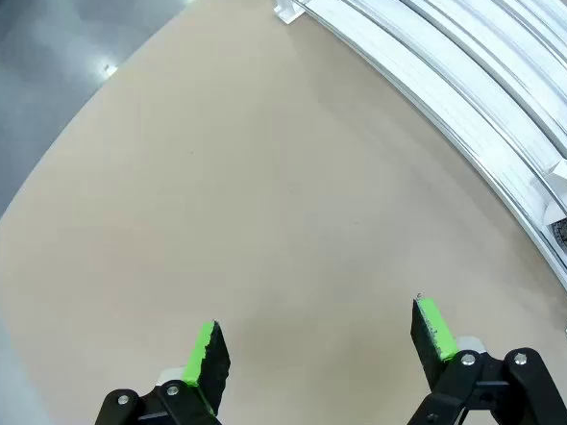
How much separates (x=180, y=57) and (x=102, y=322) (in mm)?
260

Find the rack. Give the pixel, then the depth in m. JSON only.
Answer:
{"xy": [460, 87], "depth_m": 0.233}

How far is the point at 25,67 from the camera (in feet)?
5.510

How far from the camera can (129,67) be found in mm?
313

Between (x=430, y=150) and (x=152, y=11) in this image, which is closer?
(x=430, y=150)

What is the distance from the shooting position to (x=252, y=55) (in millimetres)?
283

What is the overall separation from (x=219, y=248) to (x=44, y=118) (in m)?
1.854

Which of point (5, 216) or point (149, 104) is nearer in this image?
point (149, 104)

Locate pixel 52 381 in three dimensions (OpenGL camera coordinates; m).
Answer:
(-0.258, -0.182, -0.291)

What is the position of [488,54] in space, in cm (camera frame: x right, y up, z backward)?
(16.8, 13.3, -23.1)

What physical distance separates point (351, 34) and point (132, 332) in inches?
12.53

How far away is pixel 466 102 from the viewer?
0.232 metres

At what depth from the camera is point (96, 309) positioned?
286 mm

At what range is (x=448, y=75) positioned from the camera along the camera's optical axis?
236 mm

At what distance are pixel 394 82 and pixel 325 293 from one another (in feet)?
0.565

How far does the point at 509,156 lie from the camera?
0.220 meters

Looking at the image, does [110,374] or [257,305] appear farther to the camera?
[110,374]

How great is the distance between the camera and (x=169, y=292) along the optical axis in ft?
0.890
